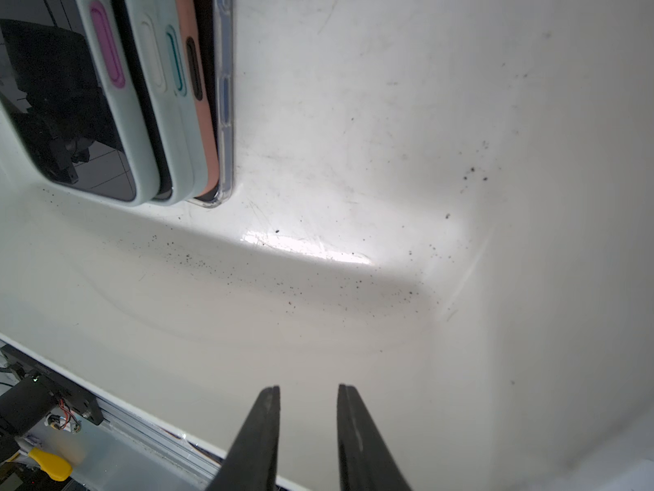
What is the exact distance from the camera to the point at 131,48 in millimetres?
89

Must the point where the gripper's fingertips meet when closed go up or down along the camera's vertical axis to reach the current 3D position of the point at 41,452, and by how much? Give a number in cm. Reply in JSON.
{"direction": "down", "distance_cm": 40.9}

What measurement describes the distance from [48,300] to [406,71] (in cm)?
23.3

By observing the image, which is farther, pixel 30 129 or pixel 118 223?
pixel 118 223

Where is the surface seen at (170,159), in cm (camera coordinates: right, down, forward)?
(-6.5, -3.3, 10.9)

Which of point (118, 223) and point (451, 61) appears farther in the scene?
point (118, 223)

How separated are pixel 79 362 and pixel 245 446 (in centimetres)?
13.3

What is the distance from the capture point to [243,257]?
0.560 ft

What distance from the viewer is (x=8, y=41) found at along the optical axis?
9.3cm

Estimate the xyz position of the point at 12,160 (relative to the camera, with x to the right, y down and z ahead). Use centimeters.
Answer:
(-23.9, -6.1, 19.2)

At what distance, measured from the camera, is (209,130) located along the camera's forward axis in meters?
0.123

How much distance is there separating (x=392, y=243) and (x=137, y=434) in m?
0.468

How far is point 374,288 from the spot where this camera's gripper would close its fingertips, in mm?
70

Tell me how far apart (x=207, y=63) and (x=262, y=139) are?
0.118 feet

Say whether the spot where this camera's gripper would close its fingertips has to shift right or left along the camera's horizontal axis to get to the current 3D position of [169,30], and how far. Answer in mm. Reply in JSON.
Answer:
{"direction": "left", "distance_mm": 51}

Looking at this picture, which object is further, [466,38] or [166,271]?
[166,271]

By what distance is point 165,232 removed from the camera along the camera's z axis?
0.182 meters

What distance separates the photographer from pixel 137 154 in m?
0.103

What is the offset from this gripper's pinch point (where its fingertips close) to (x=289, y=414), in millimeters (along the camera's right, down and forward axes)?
(-11, 17, 22)

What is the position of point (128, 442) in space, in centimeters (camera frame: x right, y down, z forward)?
(-30.8, 28.4, 40.4)

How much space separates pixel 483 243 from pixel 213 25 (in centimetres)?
13.8

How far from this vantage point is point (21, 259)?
183mm

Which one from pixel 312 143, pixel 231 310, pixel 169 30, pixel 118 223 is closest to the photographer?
pixel 169 30

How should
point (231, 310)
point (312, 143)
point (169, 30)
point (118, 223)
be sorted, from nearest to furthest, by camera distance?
1. point (169, 30)
2. point (312, 143)
3. point (231, 310)
4. point (118, 223)

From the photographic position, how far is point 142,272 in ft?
0.604

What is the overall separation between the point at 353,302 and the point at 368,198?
0.191ft

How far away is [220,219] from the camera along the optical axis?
0.534ft
